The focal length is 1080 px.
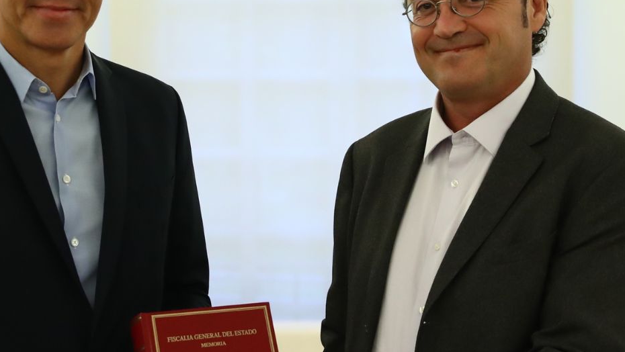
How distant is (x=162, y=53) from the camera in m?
5.71

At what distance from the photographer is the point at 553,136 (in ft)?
6.23

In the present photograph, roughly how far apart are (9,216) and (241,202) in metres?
3.98

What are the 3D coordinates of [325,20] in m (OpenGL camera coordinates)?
(0.07, 0.83, -5.74)

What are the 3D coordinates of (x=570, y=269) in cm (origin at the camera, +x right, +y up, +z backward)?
(42, -15, -179)

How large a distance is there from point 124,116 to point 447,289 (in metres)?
0.66

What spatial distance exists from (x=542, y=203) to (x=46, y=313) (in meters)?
0.85

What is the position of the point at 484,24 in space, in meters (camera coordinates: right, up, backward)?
(0.31, 0.27, -1.93)

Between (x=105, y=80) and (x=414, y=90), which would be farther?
(x=414, y=90)

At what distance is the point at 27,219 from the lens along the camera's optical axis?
5.83 ft

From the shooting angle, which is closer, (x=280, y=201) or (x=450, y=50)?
(x=450, y=50)

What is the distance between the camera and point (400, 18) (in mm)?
5754

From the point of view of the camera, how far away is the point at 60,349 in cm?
179

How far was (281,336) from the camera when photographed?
510 cm

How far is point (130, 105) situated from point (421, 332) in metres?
0.68

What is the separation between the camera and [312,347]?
510 centimetres

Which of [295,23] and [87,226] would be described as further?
[295,23]

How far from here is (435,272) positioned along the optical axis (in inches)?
74.0

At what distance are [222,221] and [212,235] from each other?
9cm

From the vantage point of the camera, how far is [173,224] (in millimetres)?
2092

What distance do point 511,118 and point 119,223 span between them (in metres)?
0.72
